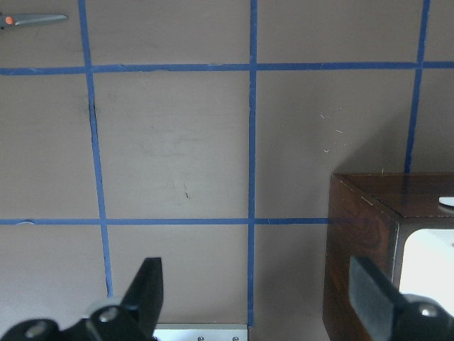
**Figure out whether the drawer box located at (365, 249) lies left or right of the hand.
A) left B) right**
B

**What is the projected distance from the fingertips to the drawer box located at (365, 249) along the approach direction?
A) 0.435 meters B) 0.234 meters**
B

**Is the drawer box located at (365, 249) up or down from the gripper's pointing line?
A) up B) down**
B

